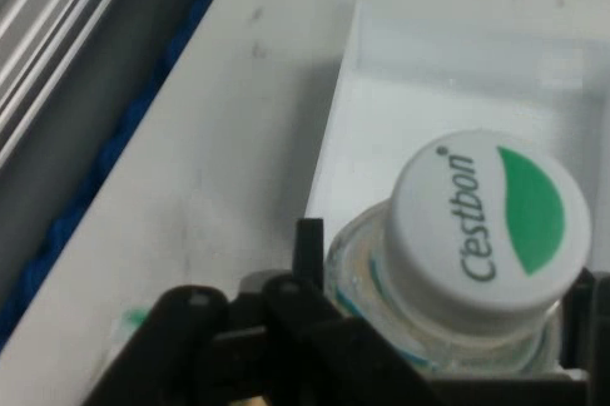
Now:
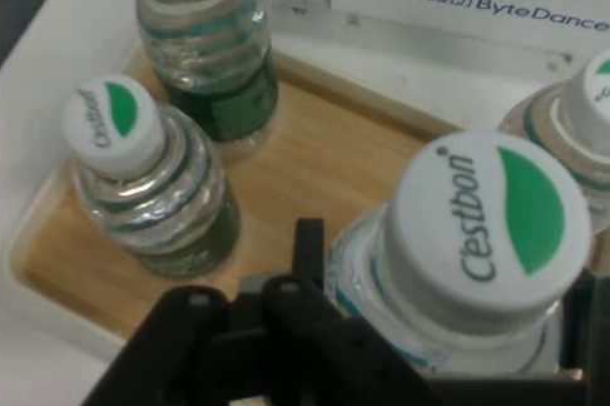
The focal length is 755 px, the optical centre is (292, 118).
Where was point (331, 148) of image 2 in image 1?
out of view
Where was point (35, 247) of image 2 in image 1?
out of view
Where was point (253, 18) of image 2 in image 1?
hidden
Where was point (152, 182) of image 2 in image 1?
out of view
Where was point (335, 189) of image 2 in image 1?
out of view
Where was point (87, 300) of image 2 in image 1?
out of view
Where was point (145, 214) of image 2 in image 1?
out of view
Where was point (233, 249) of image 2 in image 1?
out of view
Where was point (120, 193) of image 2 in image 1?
out of view
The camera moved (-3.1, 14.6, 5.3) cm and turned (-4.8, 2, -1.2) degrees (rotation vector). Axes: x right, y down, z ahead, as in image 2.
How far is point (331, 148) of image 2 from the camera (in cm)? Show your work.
Match in image 1: out of view, so can't triangulate
Estimated depth ≈ 44.7 cm
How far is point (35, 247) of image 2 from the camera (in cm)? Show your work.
Match in image 1: out of view, so can't triangulate
Estimated depth ≈ 43.0 cm
